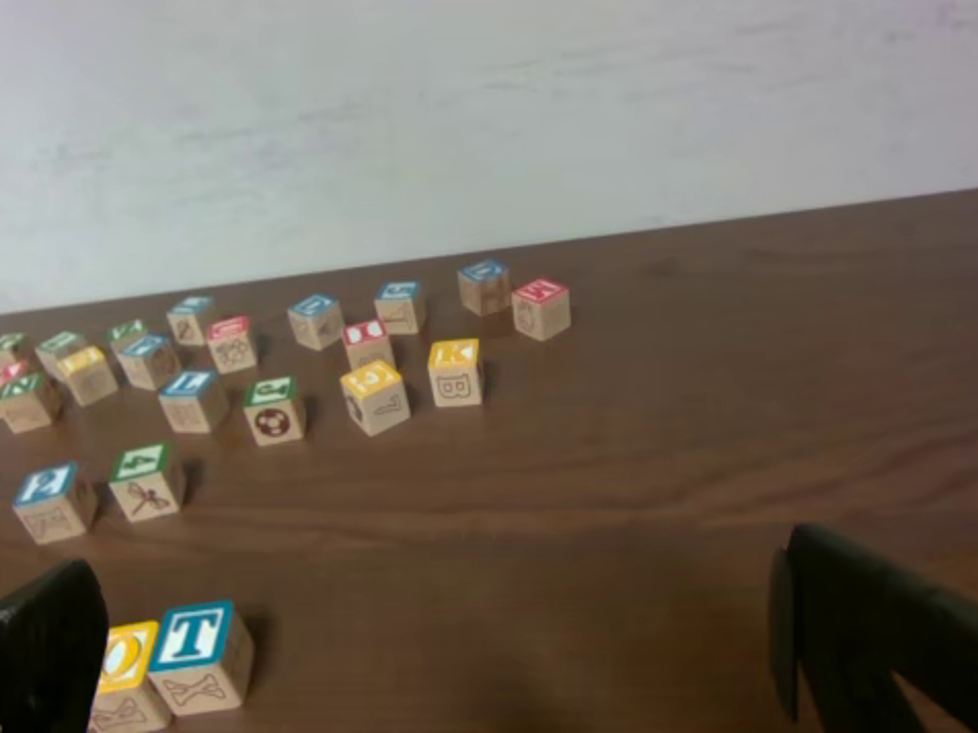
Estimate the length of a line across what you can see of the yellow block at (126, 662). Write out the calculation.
Actual size ≈ 2.5 cm
Edge pixels: (120, 689), (135, 625)
Apparent size = √((135 - 120)² + (689 - 625)²) = 66 px
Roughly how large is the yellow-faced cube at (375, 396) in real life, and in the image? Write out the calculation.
Actual size ≈ 4.0 cm
Edge pixels: (361, 368), (390, 426)
Apparent size = √((390 - 361)² + (426 - 368)²) = 65 px
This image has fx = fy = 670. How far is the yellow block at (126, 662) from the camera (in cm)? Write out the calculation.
Depth = focal length × actual size / apparent size = 670 × 2.5 / 66 = 25.4 cm
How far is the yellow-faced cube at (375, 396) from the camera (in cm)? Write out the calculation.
Depth = focal length × actual size / apparent size = 670 × 4.0 / 65 = 41.2 cm
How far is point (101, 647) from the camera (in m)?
0.093
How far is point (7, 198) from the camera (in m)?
0.627
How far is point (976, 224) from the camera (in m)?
0.503
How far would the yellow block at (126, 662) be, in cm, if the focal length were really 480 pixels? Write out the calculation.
Depth = focal length × actual size / apparent size = 480 × 2.5 / 66 = 18.2 cm
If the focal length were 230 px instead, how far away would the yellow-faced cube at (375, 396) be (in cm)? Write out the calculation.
Depth = focal length × actual size / apparent size = 230 × 4.0 / 65 = 14.2 cm
